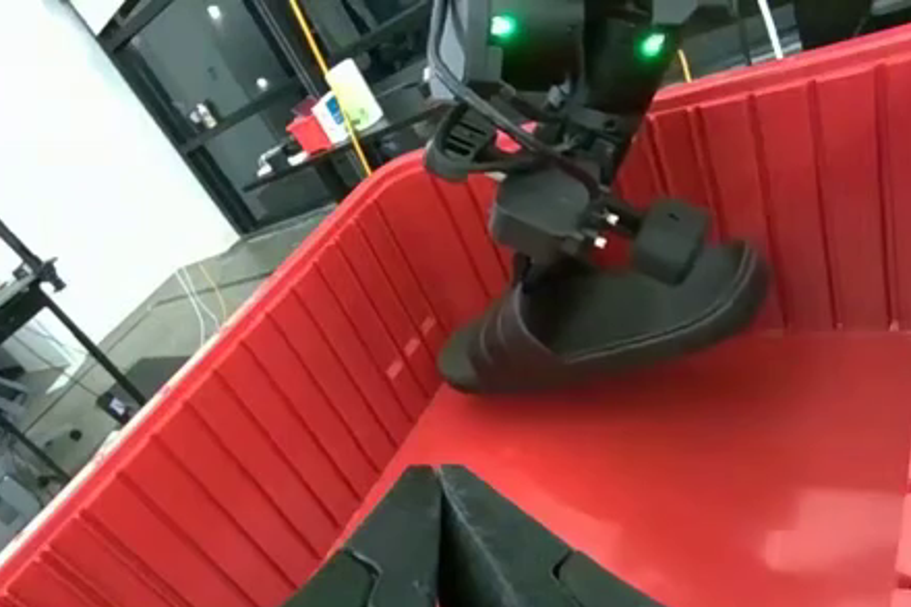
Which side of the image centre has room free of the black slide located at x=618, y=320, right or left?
left
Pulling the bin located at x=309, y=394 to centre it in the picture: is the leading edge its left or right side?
right
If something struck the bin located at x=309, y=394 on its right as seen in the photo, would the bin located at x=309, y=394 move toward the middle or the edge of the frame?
the edge
